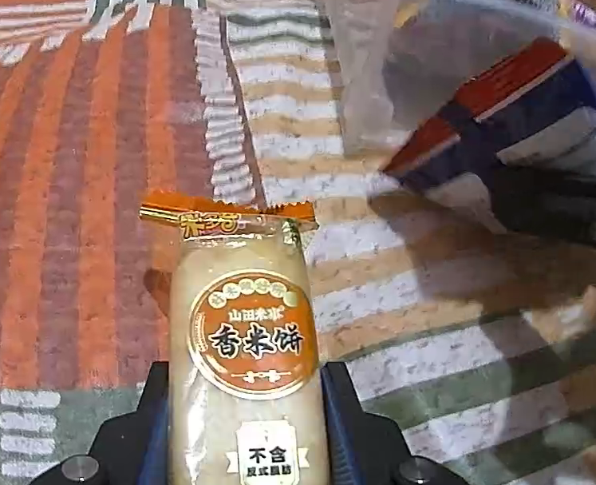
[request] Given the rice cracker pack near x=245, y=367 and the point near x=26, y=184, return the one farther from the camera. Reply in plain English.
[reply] The point near x=26, y=184.
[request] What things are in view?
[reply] Rice cracker pack, clear plastic bag, red-white-blue item, striped cloth, gripper
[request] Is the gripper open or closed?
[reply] Partly open, around an object
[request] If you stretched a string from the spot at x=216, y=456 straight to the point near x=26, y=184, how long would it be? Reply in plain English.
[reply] Looks like 12.5 centimeters.
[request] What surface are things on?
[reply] They are on a striped, multicolored woven cloth.
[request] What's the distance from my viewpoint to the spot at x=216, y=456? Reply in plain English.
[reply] Maybe 8.9 centimeters.
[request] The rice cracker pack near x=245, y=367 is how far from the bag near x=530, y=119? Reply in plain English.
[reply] It comes to 8.9 centimeters.
